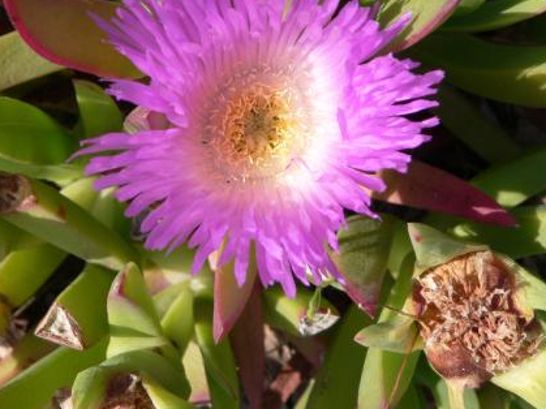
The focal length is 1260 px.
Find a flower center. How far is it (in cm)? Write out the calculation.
Location: (254, 128)
Edges: (220, 173), (287, 85)
Span in the image = sqrt((287 - 220)^2 + (173 - 85)^2) = 111 px
True span ≈ 2.7 cm
Distance from the camera = focal length * true span / span in the image = 1260 * 2.7 / 111 = 30.6 cm
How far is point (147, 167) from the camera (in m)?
0.26
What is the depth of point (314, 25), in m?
0.28
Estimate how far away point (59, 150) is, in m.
0.31
